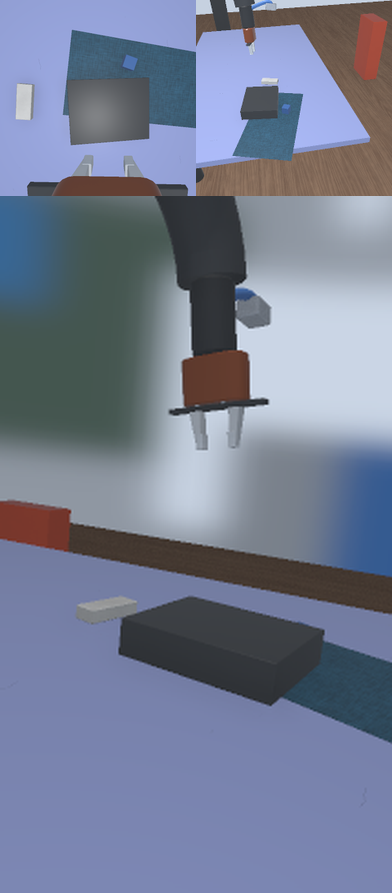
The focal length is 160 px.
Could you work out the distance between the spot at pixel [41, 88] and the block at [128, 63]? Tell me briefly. About 8.9 inches.
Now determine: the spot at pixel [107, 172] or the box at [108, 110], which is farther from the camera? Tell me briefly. The more distant is the spot at pixel [107, 172].
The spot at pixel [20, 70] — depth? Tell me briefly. Its depth is about 15.6 inches.
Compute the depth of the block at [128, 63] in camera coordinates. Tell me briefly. Approximately 14.8 inches.
